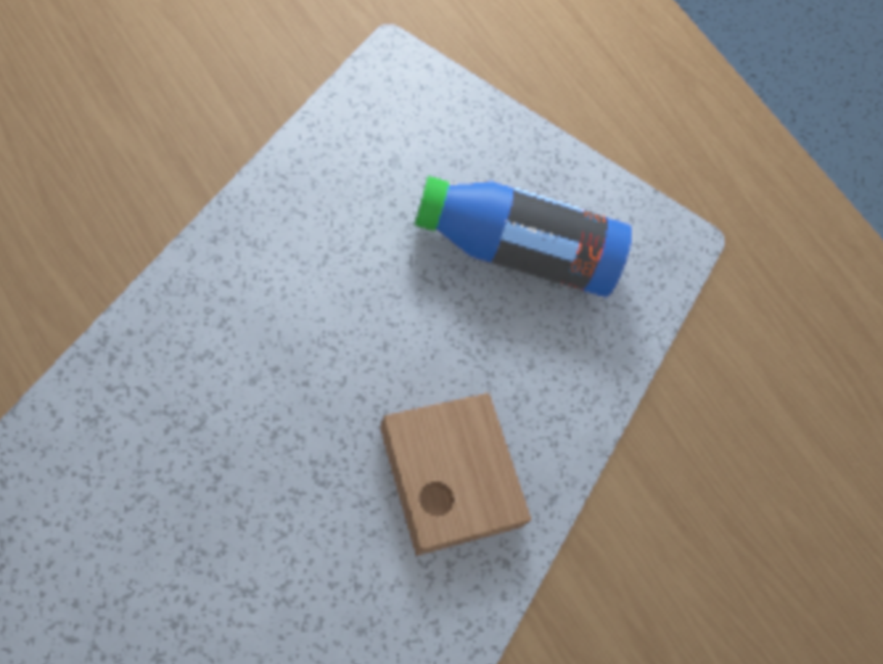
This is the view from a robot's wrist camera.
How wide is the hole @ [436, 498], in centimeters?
1.8 centimeters
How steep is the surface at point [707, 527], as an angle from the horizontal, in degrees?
0 deg
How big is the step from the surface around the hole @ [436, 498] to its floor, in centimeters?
0.9 centimeters
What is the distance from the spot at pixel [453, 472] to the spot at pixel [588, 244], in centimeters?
15.0 centimeters
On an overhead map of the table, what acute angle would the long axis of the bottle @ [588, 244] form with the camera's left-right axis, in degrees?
13 deg
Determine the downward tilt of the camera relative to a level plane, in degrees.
62 deg
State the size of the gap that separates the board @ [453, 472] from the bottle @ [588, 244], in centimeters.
8.0 centimeters
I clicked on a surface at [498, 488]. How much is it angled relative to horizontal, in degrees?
0 deg
